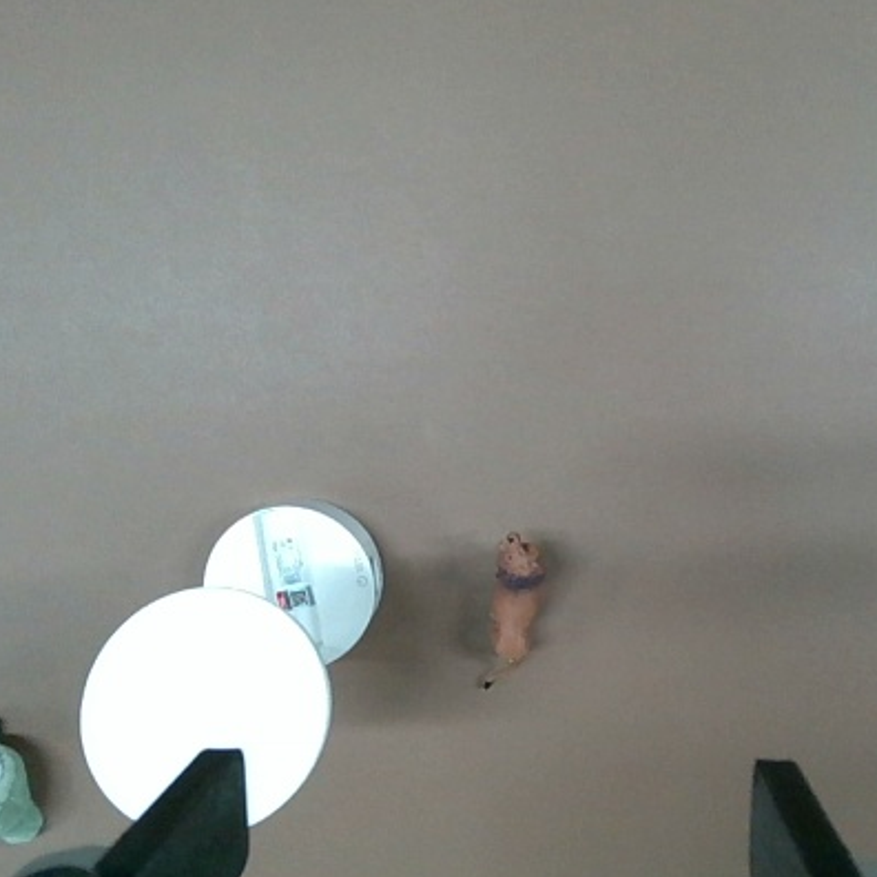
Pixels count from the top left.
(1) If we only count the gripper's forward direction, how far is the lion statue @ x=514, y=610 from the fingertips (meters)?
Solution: 0.407
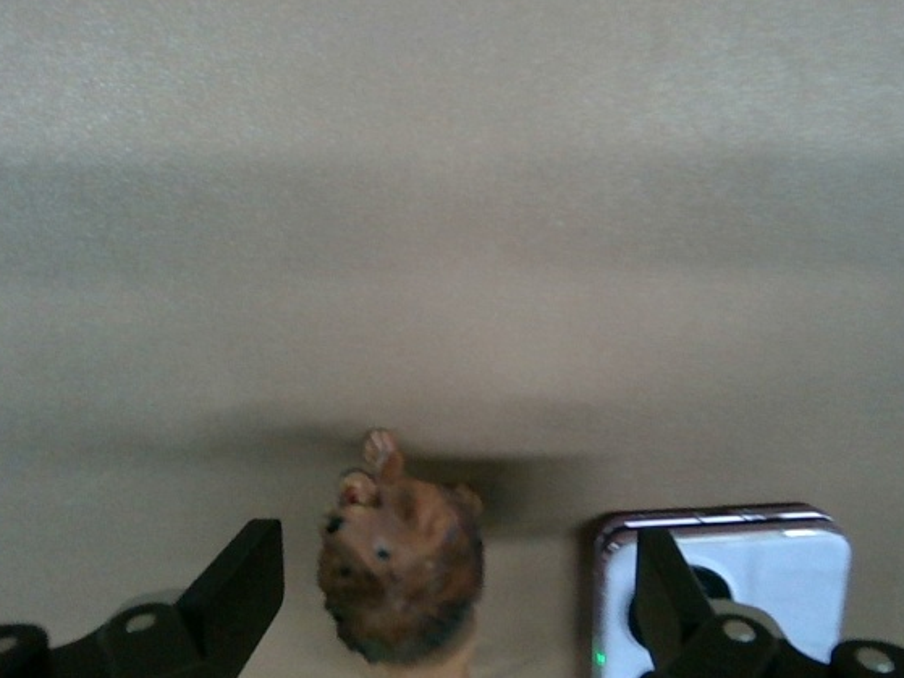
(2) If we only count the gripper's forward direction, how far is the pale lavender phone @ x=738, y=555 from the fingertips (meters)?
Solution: 0.011
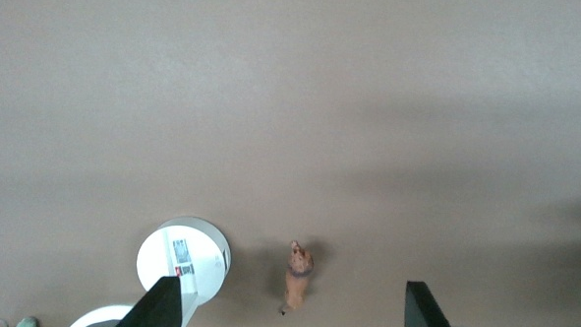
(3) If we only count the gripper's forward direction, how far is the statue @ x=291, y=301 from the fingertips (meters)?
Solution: 0.324
